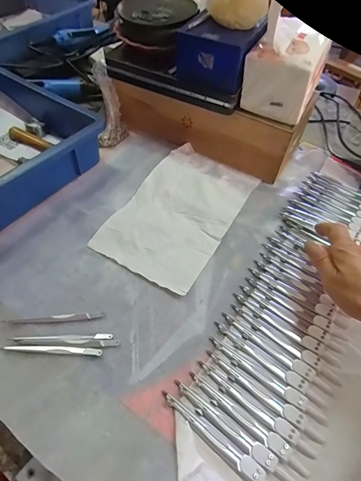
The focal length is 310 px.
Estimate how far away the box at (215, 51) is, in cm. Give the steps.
Edges: (177, 34), (263, 34)
Actual size ~ 11.9 cm
Apparent size = 263 - 177 = 86 px
Depth = focal length * actual size / apparent size = 310 * 11.9 / 86 = 42.9 cm
